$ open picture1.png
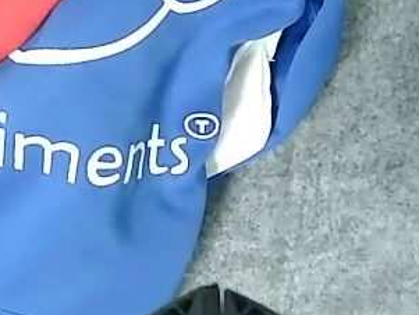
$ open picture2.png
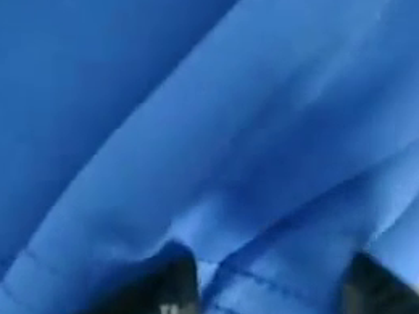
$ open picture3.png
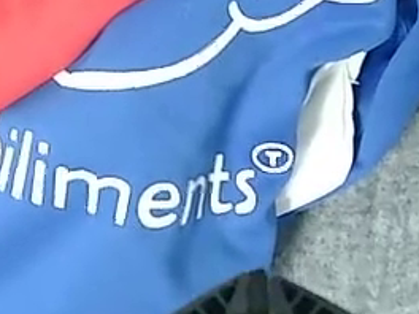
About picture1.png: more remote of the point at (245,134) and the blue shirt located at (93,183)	The point at (245,134)
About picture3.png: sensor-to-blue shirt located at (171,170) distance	20 cm
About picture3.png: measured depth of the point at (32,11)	20 cm
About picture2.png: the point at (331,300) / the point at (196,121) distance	4 cm
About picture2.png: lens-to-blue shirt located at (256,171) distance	11 cm
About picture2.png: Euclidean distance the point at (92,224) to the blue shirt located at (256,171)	3 cm
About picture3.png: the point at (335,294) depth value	25 cm
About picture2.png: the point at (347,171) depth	12 cm
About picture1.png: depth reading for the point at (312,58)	23 cm
